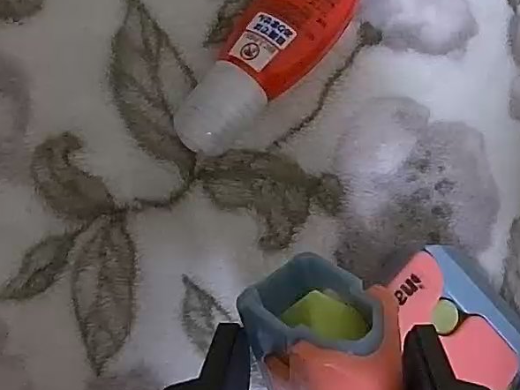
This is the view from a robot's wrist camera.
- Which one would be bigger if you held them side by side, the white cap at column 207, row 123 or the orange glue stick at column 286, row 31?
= orange glue stick
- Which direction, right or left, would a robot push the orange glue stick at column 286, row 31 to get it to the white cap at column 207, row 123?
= left
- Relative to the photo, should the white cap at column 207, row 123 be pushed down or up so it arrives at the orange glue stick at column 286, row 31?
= up
